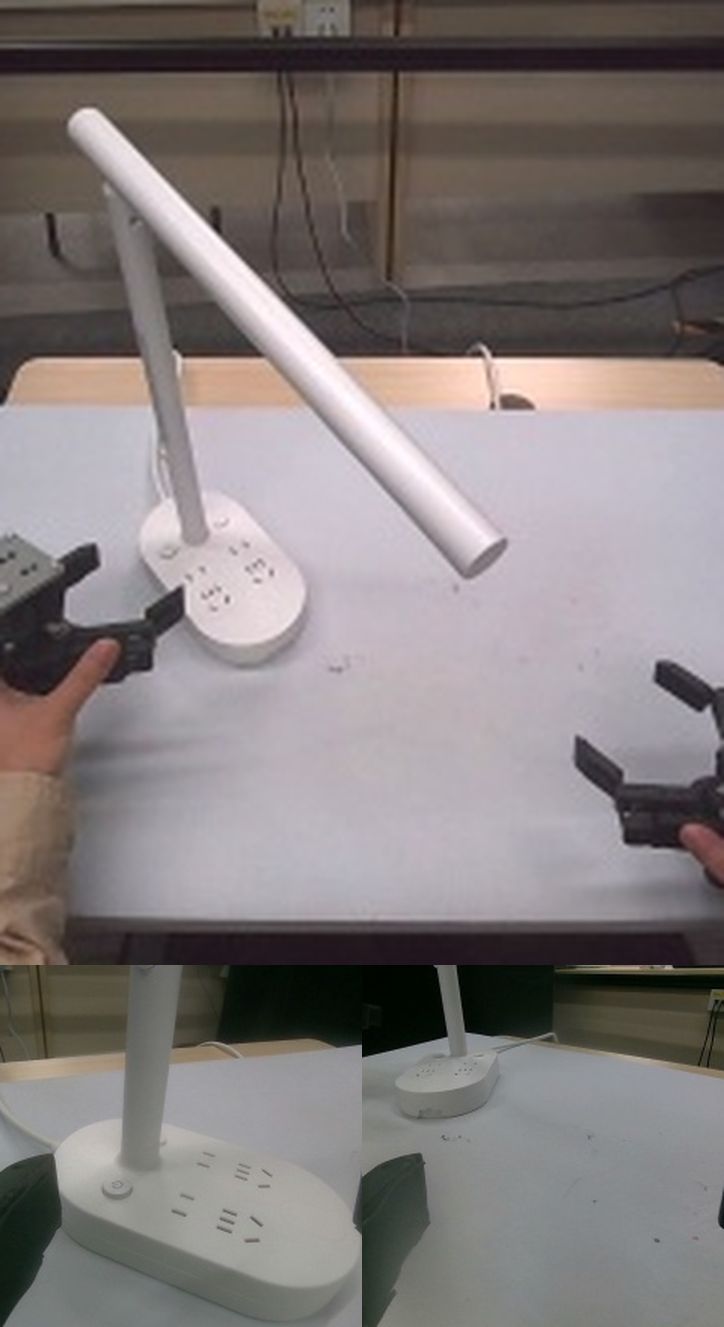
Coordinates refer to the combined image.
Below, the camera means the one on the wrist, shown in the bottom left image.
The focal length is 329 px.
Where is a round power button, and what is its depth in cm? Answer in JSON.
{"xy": [116, 1188], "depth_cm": 17.2}
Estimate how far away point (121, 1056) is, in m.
0.46
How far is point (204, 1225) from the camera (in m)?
0.16
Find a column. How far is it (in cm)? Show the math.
Position in the image: (150, 1063)
Opposite edges: (126, 1065), (167, 1068)
Size in pixels = √((167 − 126)² + (1068 − 1065)²) = 41 px
Real size ≈ 2.0 cm
Distance from the camera = focal length × real size / size in pixels = 329 × 2.0 / 41 = 16.0 cm
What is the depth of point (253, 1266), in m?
0.15
